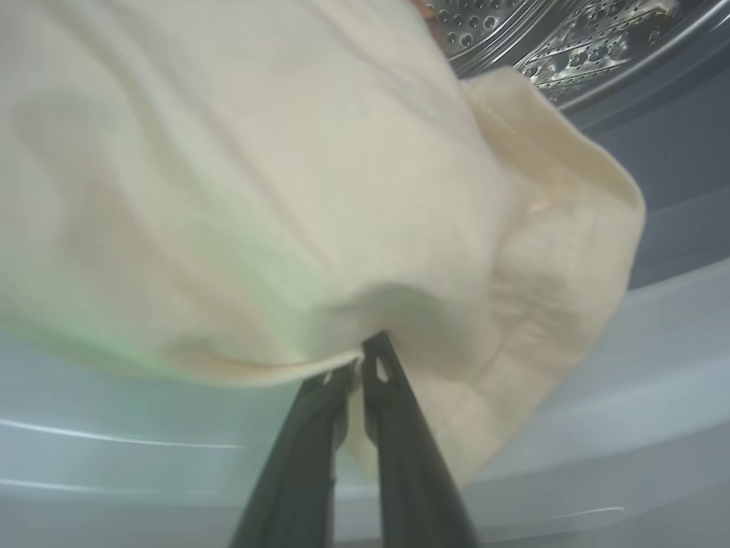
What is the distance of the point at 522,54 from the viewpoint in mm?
374

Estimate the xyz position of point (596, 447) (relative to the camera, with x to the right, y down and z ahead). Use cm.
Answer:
(9.2, 6.9, 14.1)

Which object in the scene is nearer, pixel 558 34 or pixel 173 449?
pixel 173 449

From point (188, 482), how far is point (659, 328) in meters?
0.17

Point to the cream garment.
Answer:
(184, 191)

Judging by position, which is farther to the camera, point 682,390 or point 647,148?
point 682,390

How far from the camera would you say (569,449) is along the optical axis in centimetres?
14.3

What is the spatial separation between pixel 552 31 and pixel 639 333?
0.36 metres

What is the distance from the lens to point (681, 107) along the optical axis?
0.12 meters

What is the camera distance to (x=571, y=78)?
315 mm

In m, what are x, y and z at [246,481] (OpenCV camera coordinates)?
(-0.042, 0.074, 0.129)

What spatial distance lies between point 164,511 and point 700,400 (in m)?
0.20

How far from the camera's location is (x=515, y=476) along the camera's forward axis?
0.472 feet

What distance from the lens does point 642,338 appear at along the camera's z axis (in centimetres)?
12.4

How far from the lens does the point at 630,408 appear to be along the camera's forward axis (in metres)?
0.14

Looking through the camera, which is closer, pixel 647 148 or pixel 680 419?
pixel 647 148

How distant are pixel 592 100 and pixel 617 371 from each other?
0.358 feet

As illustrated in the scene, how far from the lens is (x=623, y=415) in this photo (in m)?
0.14
